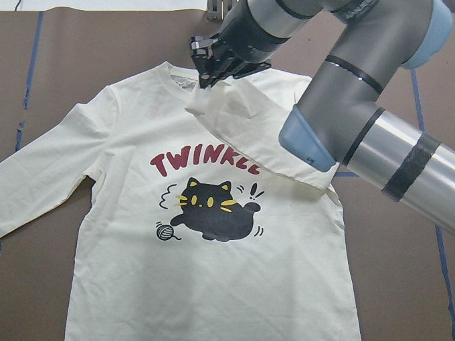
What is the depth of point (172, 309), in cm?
80.2
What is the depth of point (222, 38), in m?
0.59
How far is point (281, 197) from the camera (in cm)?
88.0
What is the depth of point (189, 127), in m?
0.93
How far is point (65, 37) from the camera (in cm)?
100.7
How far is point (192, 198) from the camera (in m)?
0.88
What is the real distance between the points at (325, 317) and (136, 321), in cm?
32.2
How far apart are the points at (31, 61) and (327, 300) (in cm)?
77.6
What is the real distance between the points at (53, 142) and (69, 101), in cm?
9.7
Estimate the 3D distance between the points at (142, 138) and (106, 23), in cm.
31.0
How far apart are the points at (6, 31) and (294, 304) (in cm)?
84.9
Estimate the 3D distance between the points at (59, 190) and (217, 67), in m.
0.42
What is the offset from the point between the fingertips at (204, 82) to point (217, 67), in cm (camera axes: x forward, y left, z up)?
-6.9, -2.2, -0.1
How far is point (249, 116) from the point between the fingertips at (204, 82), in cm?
14.1
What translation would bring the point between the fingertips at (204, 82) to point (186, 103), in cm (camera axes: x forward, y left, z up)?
23.2, 5.1, 3.2
